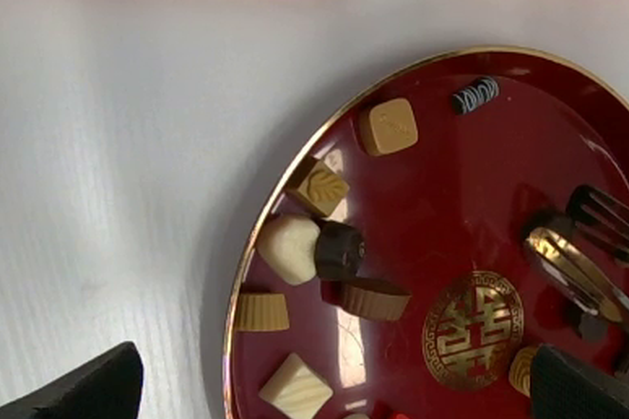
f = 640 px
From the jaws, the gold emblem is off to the right as seen in the photo.
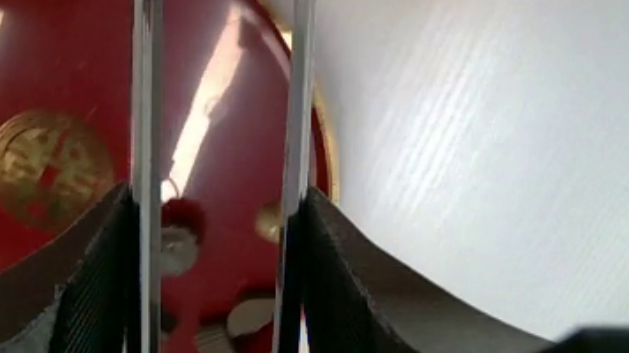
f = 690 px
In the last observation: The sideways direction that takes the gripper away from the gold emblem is right.
